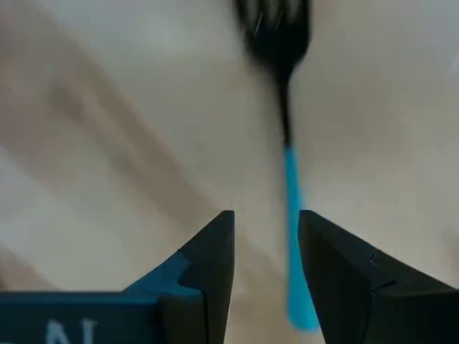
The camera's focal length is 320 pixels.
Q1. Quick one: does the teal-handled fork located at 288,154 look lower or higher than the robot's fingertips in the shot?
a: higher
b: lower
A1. a

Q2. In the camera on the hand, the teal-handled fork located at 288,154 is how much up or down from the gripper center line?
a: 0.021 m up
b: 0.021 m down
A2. a

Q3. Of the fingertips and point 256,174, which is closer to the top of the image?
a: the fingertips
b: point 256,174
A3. b

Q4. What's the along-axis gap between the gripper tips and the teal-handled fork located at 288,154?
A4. 0.015 m.

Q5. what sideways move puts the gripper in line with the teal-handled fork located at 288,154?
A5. 0.006 m to the right.

